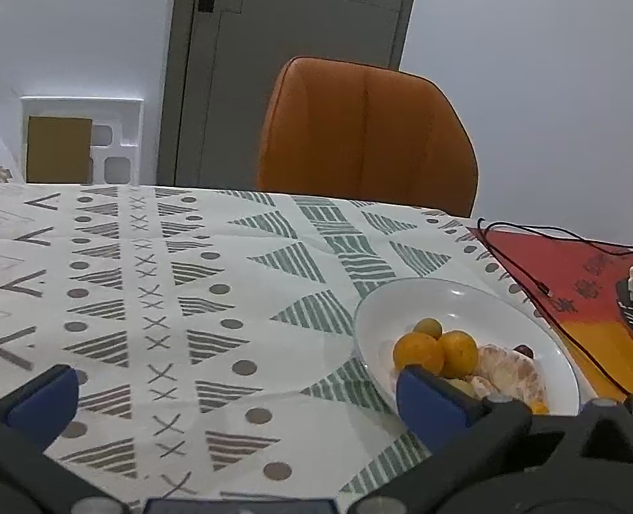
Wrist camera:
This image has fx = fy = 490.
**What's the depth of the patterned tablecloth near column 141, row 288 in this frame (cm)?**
39.4

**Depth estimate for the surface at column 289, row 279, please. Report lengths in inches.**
18.1

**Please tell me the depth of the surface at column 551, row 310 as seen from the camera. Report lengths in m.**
0.545

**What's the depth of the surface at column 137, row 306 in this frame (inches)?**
14.7

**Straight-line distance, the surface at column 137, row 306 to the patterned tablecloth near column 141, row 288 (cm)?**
2.4

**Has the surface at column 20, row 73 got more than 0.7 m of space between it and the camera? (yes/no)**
Yes

